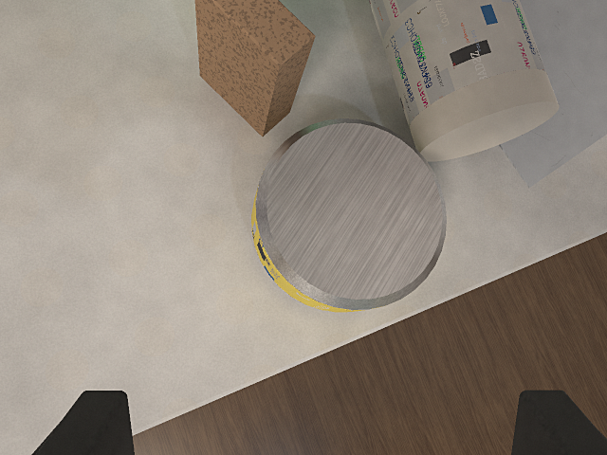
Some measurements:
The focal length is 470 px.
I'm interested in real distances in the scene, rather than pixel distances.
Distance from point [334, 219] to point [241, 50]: 7.6 centimetres
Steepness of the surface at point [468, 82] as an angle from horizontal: 36°
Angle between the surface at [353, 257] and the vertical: 90°
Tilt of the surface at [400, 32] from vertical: 15°
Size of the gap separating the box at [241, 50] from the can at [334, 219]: 1.5 centimetres
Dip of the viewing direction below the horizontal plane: 74°
